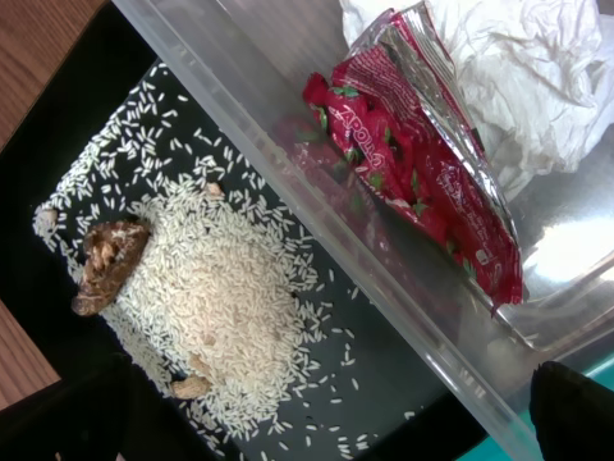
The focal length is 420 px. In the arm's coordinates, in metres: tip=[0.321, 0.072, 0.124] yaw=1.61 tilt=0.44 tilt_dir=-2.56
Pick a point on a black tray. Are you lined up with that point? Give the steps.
Black tray: at (110, 58)
Going straight down, the gripper lands at: (390, 278)
Error right in the picture ≈ -0.152 m
Error up in the picture ≈ 0.117 m
Picture right, in the arm's axes = (cos(yaw), sin(yaw)) = (cos(1.61), sin(1.61)) = (-0.039, 0.999)
Picture up, in the arm's axes = (-sin(yaw), cos(yaw)) = (-0.999, -0.039)
Move = error right · picture right + error up · picture up = -0.152 · (-0.039, 0.999) + 0.117 · (-0.999, -0.039) = (-0.111, -0.156) m
Target = tip + move = (0.321, 0.072) + (-0.111, -0.156) = (0.210, -0.084) m
Length of the move = √((-0.111)² + (-0.156)²) = 0.191 m
Lined up (within 0.02 m)? 0.191 ≥ 0.02, so no
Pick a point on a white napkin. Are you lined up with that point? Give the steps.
White napkin: at (554, 59)
Going straight down, the gripper lands at: (390, 278)
Error right in the picture ≈ 0.067 m
Error up in the picture ≈ 0.096 m
Picture right, in the arm's axes = (cos(yaw), sin(yaw)) = (cos(1.61), sin(1.61)) = (-0.039, 0.999)
Picture up, in the arm's axes = (-sin(yaw), cos(yaw)) = (-0.999, -0.039)
Move = error right · picture right + error up · picture up = 0.067 · (-0.039, 0.999) + 0.096 · (-0.999, -0.039) = (-0.099, 0.063) m
Target = tip + move = (0.321, 0.072) + (-0.099, 0.063) = (0.222, 0.135) m
Length of the move = √((-0.099)² + 0.063²) = 0.117 m
Lined up (within 0.02 m)? 0.117 ≥ 0.02, so no
